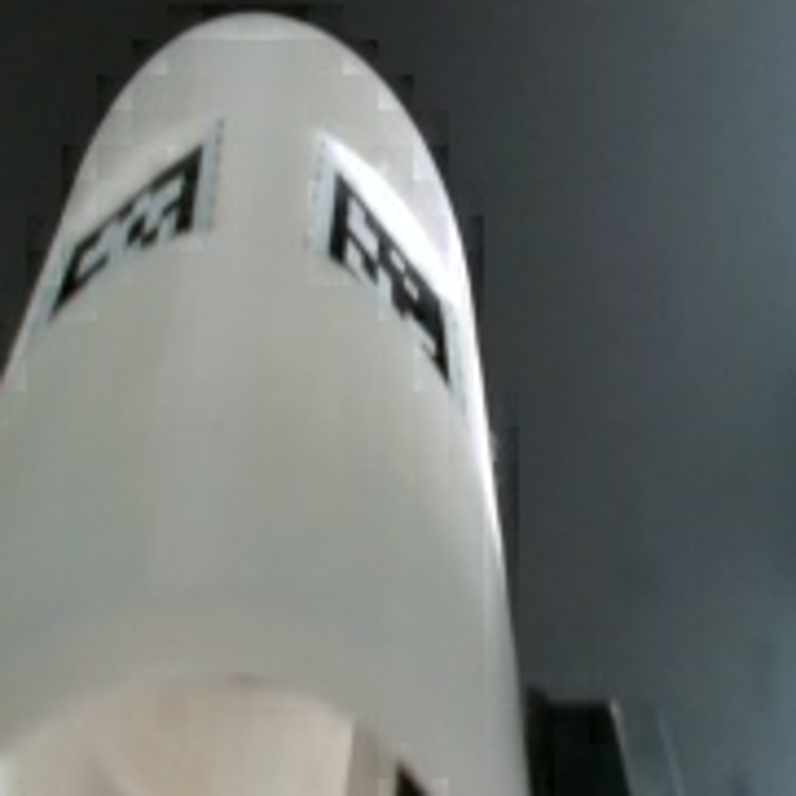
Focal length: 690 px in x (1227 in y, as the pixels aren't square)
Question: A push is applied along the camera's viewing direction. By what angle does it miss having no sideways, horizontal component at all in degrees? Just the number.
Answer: 21

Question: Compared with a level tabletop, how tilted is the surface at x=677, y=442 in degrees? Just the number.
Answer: 0

